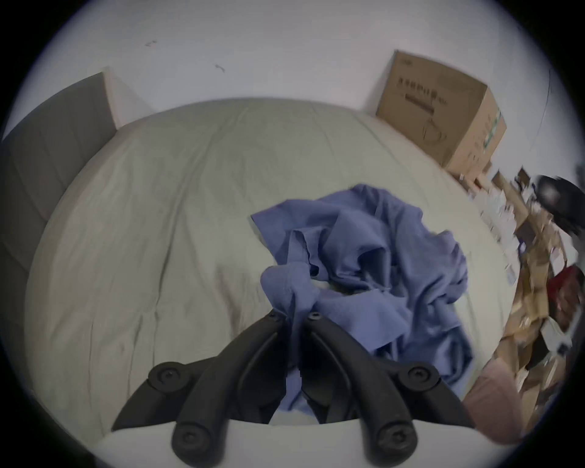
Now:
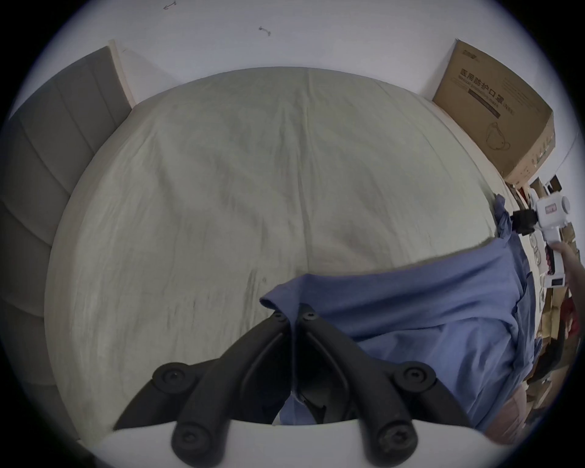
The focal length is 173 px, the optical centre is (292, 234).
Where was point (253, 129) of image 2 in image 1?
[189, 144]
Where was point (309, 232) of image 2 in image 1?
[193, 188]
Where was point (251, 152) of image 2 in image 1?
[182, 156]
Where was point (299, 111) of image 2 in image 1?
[223, 131]
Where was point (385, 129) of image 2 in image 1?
[285, 134]
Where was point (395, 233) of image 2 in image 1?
[249, 186]
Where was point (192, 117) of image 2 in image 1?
[158, 138]
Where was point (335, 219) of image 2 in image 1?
[211, 181]
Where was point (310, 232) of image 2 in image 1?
[194, 187]
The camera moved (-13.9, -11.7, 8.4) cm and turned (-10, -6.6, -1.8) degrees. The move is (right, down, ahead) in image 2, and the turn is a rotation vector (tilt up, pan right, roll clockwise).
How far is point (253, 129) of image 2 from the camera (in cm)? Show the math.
In image 1: (189, 144)
Lens distortion: too large to triangulate
Depth ~ 22.2 cm
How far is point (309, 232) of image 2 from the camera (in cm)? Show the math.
In image 1: (193, 188)
Lens distortion: too large to triangulate
Depth ~ 15.3 cm
